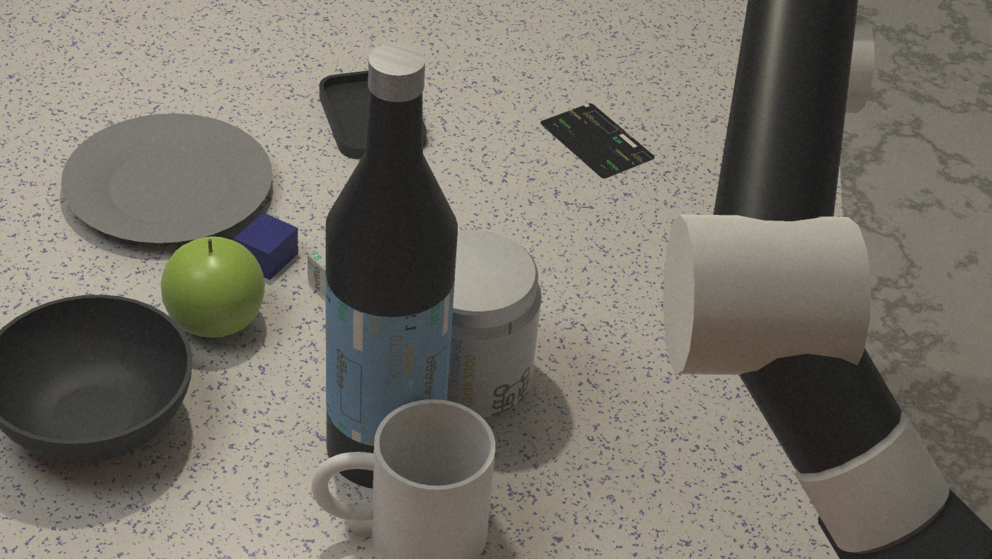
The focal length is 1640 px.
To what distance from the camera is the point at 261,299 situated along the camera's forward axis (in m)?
1.113

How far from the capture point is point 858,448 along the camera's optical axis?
2.122ft

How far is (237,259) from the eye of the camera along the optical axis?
3.600ft

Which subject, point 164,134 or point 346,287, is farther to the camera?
point 164,134

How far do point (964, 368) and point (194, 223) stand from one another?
1.247m

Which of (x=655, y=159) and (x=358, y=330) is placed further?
(x=655, y=159)

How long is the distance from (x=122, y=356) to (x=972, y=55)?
1931 mm

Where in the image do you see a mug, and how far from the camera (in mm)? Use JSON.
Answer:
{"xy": [427, 458], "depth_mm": 1017}

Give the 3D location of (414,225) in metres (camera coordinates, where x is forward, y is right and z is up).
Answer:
(0.907, -0.045, 0.030)

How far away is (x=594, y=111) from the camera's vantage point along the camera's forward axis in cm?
135.2

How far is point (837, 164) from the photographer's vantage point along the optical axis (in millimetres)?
689

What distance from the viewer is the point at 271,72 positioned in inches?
53.74

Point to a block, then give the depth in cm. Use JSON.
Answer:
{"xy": [270, 242], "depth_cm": 116.7}

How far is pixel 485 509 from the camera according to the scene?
0.975 metres

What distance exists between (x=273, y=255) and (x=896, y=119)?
1580mm

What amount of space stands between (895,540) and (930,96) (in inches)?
80.03

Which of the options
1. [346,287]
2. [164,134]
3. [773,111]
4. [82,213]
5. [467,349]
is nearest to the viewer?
[773,111]

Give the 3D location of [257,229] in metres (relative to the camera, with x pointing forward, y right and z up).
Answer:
(1.177, -0.171, 0.036)

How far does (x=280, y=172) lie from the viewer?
4.154 ft
